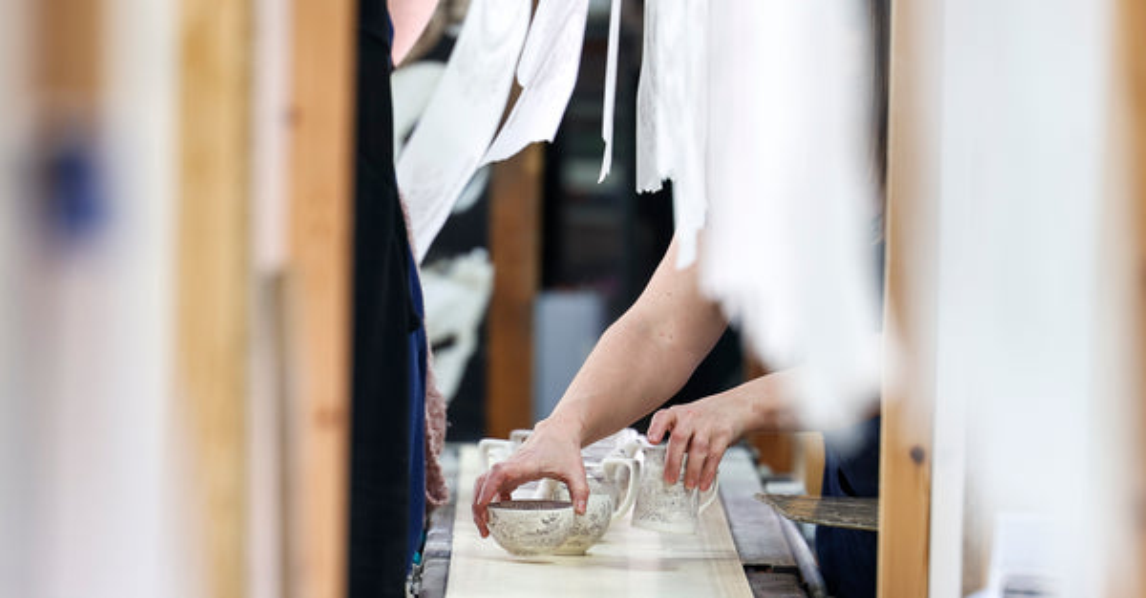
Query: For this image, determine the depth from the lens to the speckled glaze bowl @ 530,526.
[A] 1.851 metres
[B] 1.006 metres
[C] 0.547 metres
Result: A
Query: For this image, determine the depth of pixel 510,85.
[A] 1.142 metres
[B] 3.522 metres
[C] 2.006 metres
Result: C
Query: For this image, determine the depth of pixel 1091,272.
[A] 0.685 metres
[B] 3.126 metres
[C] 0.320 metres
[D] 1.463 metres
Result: D
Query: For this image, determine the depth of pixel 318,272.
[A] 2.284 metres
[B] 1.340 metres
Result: B
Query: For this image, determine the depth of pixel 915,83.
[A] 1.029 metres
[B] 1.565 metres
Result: B
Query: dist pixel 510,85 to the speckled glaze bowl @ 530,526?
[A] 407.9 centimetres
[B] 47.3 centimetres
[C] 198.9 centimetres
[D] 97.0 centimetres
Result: B
